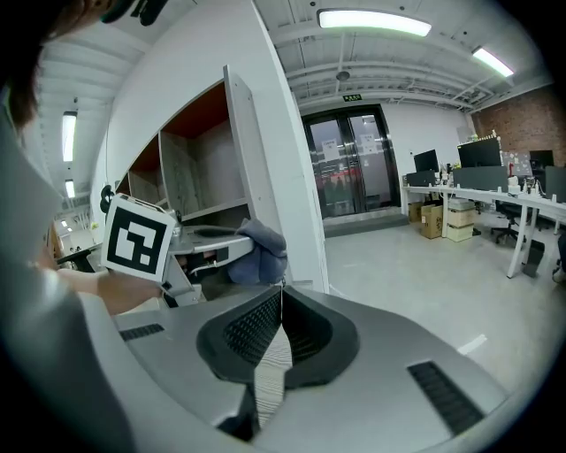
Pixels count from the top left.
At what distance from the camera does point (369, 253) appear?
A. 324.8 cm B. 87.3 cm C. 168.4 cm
C. 168.4 cm
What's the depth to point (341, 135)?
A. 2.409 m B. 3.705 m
A. 2.409 m
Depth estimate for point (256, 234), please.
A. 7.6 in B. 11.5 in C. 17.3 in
A. 7.6 in
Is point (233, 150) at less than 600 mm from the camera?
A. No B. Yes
B. Yes
